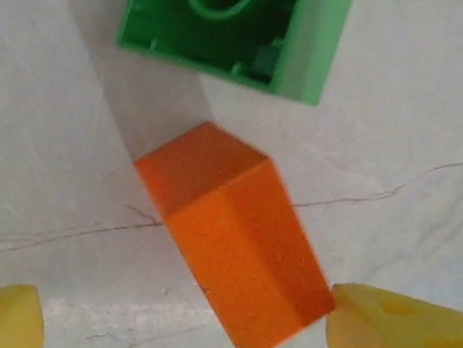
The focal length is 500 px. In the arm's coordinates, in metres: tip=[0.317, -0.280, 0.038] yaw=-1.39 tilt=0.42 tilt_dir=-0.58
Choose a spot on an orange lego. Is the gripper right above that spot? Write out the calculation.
Orange lego: pixel (232, 241)
Where the gripper would land: (159, 268)
Error right in the image ≈ 0.004 m
Error up in the image ≈ 0.019 m
Image right, in the arm's axes = (cos(yaw), sin(yaw)) = (cos(-1.39), sin(-1.39)) = (0.180, -0.984)
Image up, in the arm's axes = (-sin(yaw), cos(yaw)) = (0.984, 0.180)
Move = error right × image right + error up × image up = 0.004 × (0.180, -0.984) + 0.019 × (0.984, 0.180) = (0.019, -0.001) m
Goal = tip + move = (0.317, -0.280) + (0.019, -0.001) = (0.336, -0.281) m
Distance to move = √(0.019² + (-0.001)²) = 0.019 m
Lined up (within 0.02 m)? 0.019 < 0.02, so yes
